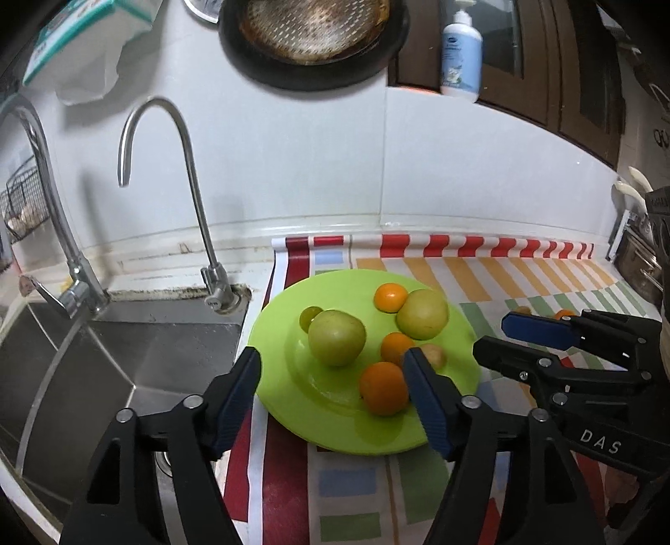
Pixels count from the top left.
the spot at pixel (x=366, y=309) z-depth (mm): 282
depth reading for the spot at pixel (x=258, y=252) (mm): 370
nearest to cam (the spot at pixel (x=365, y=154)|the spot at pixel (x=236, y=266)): spot at pixel (x=365, y=154)
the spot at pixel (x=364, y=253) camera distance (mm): 377
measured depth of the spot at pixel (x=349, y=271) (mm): 317
